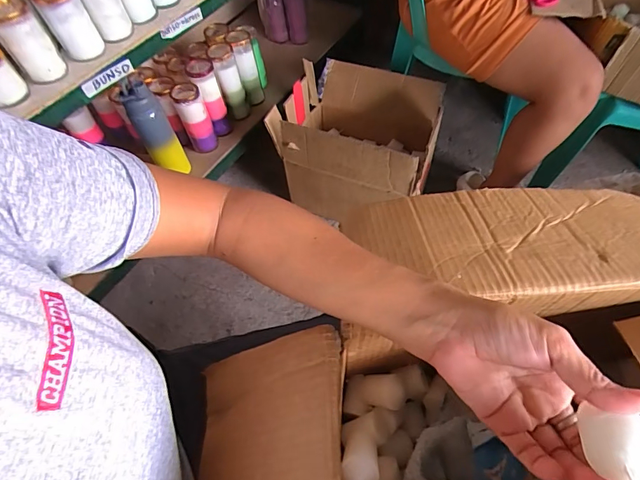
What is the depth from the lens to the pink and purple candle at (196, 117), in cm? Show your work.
Opposite edges: (180, 83), (209, 151)
Physical size across the line of sight ~ 20.9 cm
Size in the image = sqrt((209 - 180)**2 + (151 - 83)**2) = 74 px
Focal length ~ 400 px
Distance from the camera = focal length * physical size / size in the image = 400 * 20.9 / 74 = 113.0 cm
